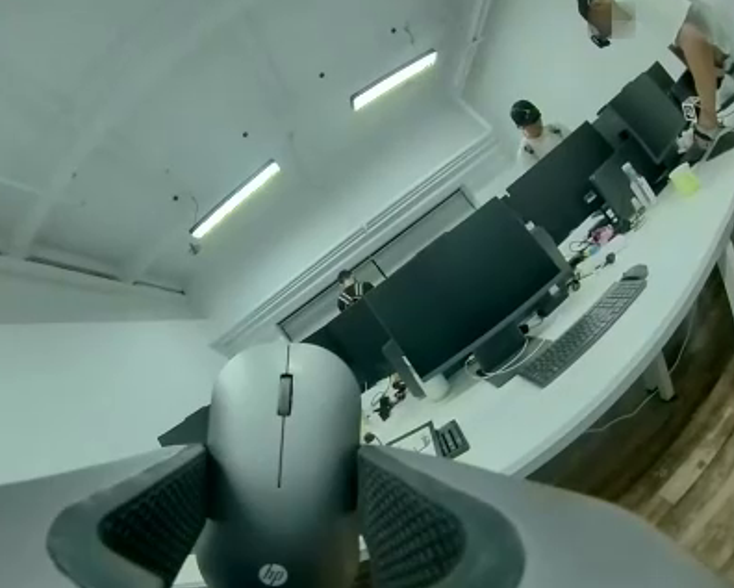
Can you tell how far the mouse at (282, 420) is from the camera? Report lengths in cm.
From the lens, the mouse at (282, 420) is about 10 cm away.

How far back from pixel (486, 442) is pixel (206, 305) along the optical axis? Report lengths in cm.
The depth gap between pixel (486, 442) and the farther pixel (206, 305) is 319 cm.

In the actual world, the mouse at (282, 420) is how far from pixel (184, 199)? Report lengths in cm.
From the mouse at (282, 420) to pixel (184, 199) it is 355 cm.

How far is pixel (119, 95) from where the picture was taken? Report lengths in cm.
From where the picture was taken, pixel (119, 95) is about 125 cm away.

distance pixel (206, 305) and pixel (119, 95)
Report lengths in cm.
A string stretched from pixel (206, 305) to pixel (119, 95) would measure 312 cm.

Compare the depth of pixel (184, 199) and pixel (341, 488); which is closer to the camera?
Between pixel (184, 199) and pixel (341, 488), the one more in the foreground is pixel (341, 488).

